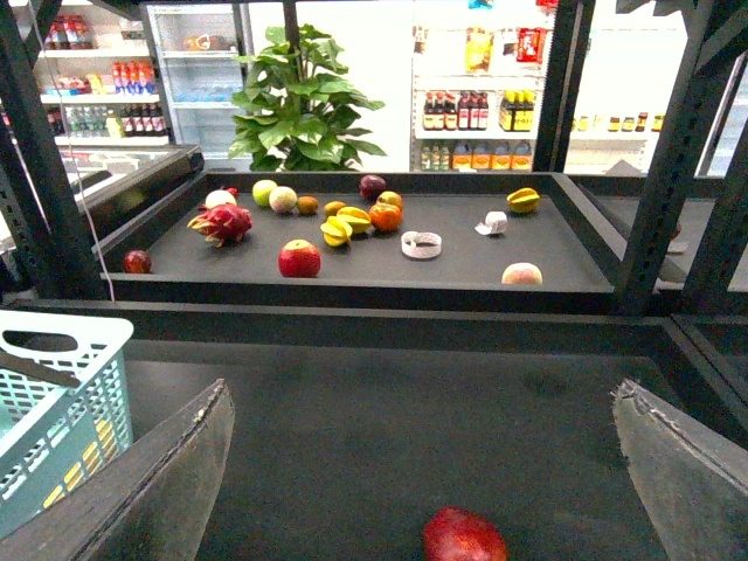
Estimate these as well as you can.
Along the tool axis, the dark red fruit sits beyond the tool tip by 0.21 meters.
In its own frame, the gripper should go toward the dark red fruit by 0.08 meters right and 0.39 meters down.
